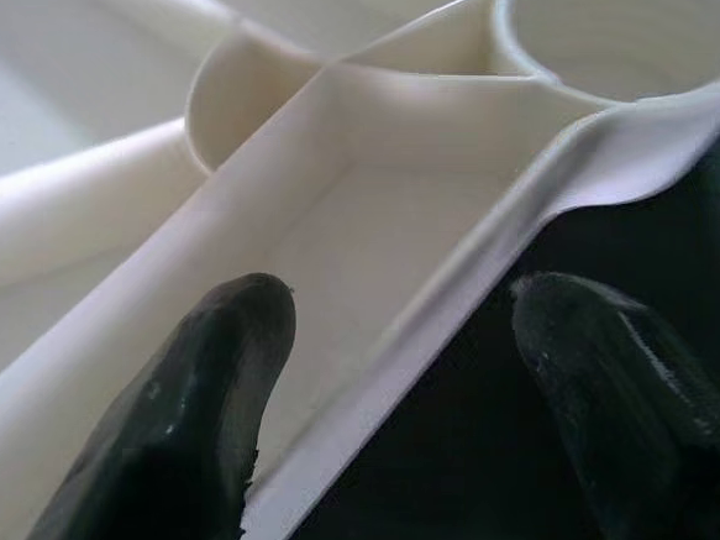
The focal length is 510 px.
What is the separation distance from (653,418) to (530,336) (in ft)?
0.105

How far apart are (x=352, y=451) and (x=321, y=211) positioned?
68 mm

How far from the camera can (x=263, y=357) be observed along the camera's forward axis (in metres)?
0.077

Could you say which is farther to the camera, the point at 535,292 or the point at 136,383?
the point at 535,292

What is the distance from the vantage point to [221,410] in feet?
0.211

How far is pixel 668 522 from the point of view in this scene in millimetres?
60

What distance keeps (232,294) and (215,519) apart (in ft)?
0.102

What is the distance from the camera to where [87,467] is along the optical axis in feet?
0.186

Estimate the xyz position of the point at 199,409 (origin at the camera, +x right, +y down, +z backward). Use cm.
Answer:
(-2.0, 1.7, -6.1)

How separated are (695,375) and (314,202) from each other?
0.338ft

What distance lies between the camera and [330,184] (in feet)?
0.475

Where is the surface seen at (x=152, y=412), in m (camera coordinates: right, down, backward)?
(-0.025, 0.017, -0.059)

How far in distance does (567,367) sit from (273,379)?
0.049 m

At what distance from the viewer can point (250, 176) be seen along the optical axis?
0.417 feet

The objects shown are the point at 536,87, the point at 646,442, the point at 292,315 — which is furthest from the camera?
the point at 536,87

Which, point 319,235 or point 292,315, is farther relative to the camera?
point 319,235

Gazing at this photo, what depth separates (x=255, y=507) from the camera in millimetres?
83

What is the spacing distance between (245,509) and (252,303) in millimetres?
34

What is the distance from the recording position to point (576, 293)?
78 millimetres

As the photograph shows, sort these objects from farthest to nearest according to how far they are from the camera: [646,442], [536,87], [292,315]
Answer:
[536,87]
[292,315]
[646,442]

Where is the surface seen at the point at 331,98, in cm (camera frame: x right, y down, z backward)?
(-0.8, -4.6, -13.4)

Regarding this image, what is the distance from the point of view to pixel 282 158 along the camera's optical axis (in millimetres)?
132

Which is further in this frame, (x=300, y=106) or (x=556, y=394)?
(x=300, y=106)
